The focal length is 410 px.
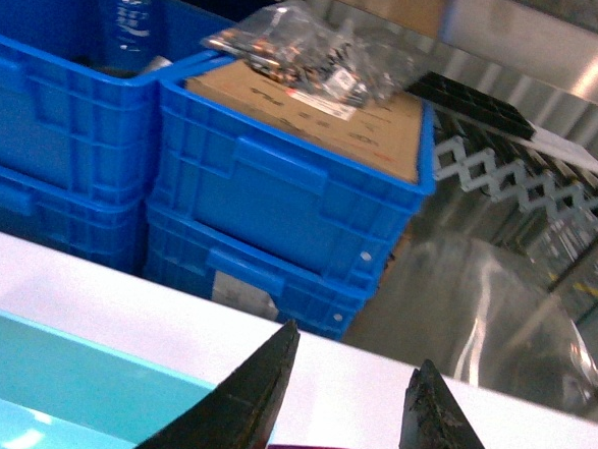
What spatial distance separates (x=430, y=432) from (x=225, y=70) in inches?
20.76

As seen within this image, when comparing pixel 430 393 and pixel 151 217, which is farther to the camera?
pixel 151 217

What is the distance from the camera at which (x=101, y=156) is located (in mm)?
439

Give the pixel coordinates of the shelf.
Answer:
(551, 185)

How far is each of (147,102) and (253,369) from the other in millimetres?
409

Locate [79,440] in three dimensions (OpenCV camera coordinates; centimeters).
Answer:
(-16.8, 16.6, 31.5)

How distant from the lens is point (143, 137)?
0.454 m

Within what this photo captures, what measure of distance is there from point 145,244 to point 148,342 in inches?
7.02

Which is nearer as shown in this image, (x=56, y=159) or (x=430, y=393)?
(x=430, y=393)

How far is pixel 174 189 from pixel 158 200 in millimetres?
35

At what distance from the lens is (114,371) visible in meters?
0.277

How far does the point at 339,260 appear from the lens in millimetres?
483

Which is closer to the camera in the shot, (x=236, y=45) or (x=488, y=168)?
(x=236, y=45)

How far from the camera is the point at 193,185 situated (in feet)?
1.552

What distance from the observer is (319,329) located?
0.541 meters

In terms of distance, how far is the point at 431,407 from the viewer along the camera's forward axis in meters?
0.077

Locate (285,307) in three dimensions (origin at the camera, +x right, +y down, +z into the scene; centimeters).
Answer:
(-1.7, 10.9, 52.9)

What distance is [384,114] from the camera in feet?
2.042
